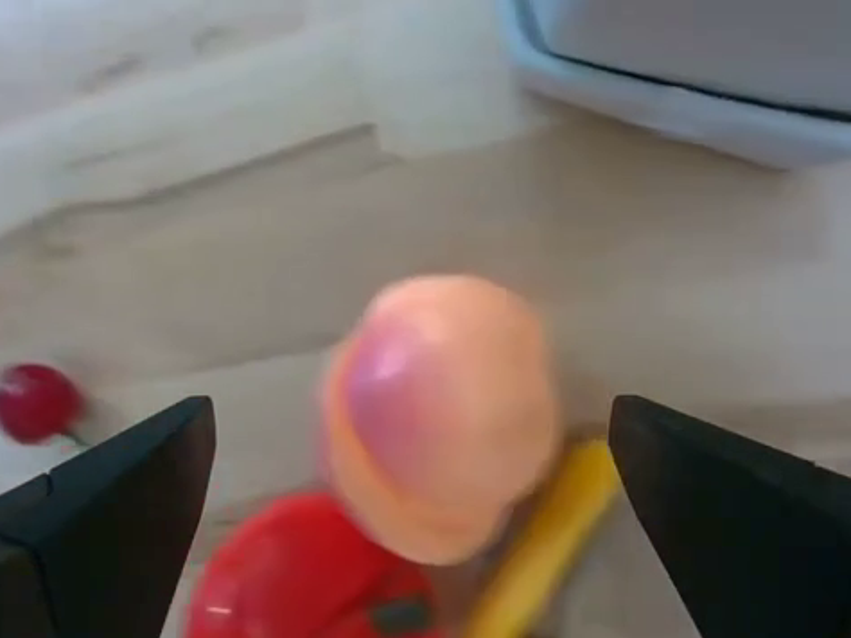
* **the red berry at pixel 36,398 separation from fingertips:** 121 mm.
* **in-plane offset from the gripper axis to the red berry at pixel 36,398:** Left: 107 mm / down: 24 mm.
